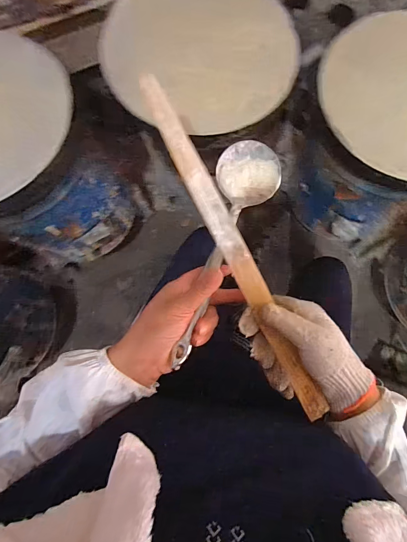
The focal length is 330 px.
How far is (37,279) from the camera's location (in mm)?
1313

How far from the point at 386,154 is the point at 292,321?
0.442 m

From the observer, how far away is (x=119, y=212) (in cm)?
102.3

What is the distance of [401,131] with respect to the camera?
55.4 cm

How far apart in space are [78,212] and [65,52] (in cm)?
56.7

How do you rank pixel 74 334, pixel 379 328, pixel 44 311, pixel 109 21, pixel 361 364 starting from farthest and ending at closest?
pixel 74 334 > pixel 379 328 > pixel 44 311 > pixel 109 21 > pixel 361 364

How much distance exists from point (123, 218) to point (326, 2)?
1.042 meters

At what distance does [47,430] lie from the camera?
1.106 ft

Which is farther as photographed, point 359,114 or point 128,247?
point 128,247

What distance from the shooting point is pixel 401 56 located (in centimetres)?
55.7

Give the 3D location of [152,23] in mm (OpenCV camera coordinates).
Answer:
(-106, -543, 712)

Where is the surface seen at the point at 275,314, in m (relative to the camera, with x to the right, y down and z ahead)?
(0.076, 0.045, 0.334)

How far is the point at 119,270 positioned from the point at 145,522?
46.33 inches

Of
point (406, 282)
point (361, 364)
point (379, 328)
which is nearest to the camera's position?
point (361, 364)

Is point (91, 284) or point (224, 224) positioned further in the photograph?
point (91, 284)

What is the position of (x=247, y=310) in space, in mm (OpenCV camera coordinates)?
(50, 42, 355)

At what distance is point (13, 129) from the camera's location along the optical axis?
82.0cm

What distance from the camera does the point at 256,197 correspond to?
0.498 m

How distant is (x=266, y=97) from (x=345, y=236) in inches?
17.29

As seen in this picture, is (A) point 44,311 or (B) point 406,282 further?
(A) point 44,311

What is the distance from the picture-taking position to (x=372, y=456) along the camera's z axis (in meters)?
0.329

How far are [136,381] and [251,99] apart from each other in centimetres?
56.1

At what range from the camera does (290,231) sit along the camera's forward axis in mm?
1281
